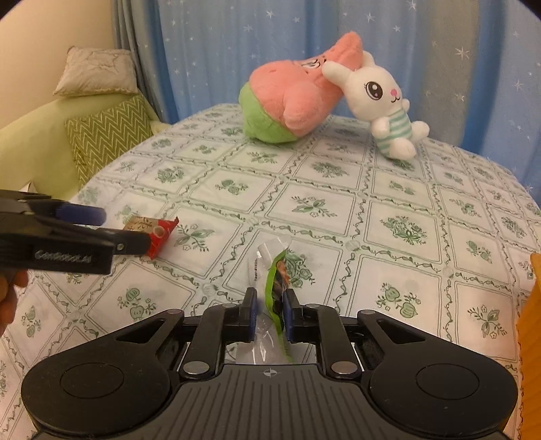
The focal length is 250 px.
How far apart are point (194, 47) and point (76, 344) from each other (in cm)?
111.0

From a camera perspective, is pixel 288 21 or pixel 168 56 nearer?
pixel 288 21

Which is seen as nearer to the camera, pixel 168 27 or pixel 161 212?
pixel 161 212

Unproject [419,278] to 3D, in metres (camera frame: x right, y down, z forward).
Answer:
(0.135, 0.040, 0.197)

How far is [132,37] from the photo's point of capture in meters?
0.87

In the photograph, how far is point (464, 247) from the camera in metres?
0.22

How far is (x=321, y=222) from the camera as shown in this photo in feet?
0.83

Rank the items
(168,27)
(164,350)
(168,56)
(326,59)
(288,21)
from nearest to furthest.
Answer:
1. (164,350)
2. (326,59)
3. (288,21)
4. (168,27)
5. (168,56)

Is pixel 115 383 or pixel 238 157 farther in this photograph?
pixel 238 157

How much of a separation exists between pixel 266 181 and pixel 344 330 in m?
0.25

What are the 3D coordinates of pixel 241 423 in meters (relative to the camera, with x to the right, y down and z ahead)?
(-0.005, 0.037, 0.039)

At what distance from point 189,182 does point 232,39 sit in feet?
2.33

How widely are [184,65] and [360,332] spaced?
1217 mm

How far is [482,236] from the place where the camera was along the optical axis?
0.23 m

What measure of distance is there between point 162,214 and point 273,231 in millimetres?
130

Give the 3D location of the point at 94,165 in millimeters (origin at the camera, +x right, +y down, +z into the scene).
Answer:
(-734, -290, 858)

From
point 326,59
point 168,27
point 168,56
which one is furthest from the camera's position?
point 168,56

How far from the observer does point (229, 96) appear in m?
0.86

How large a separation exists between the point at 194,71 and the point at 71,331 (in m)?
1.09

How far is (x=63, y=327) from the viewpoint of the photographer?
0.533 feet

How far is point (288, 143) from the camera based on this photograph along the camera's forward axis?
39.1 cm

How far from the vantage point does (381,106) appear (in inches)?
12.23

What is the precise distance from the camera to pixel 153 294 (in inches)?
7.68
